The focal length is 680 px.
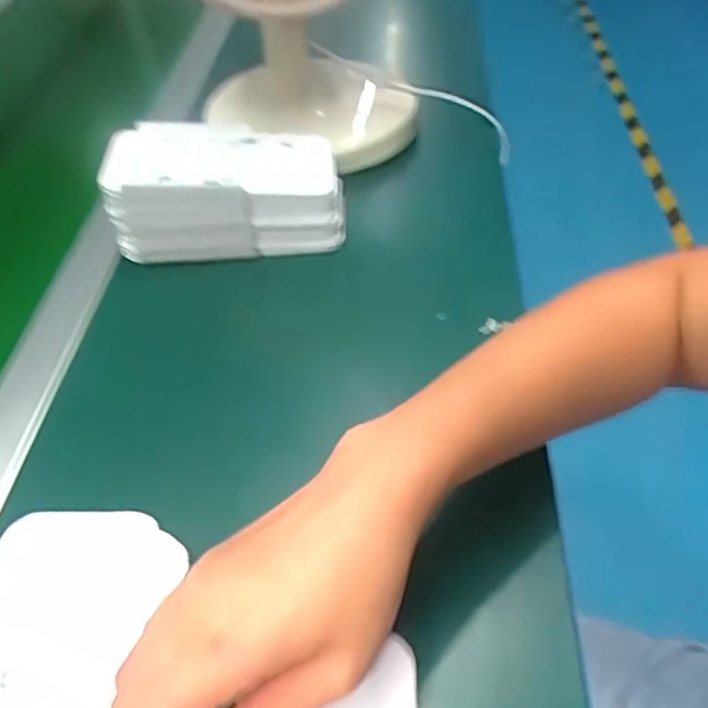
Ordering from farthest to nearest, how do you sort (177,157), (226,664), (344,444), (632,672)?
(177,157)
(632,672)
(344,444)
(226,664)

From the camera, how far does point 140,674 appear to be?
0.750 ft

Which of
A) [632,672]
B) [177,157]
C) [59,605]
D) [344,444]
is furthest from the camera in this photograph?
[177,157]

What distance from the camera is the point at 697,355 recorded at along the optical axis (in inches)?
12.71

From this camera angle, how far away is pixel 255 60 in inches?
26.74

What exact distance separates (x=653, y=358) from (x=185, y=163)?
0.369 metres

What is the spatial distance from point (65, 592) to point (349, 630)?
0.510 feet

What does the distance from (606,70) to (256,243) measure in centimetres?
214.0

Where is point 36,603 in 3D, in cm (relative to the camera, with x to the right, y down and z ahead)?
(-14.6, 11.4, 31.2)

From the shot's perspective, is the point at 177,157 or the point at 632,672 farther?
the point at 177,157

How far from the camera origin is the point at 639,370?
32.9cm

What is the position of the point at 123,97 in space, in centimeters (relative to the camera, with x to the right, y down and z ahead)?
(-30.4, -33.8, 89.5)

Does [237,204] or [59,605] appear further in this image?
[237,204]

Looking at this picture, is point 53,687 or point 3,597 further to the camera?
point 3,597

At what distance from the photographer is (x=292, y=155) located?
53.0cm

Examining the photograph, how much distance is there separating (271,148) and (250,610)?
390 millimetres

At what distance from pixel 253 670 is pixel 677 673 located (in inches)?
14.06

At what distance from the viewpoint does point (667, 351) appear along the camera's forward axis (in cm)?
32.5

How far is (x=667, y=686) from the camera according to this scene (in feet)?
1.426

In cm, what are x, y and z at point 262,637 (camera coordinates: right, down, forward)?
(-2.9, 9.0, 21.6)

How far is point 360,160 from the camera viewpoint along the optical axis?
528mm

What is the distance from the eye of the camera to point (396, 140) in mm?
489

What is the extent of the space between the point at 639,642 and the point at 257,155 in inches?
18.05
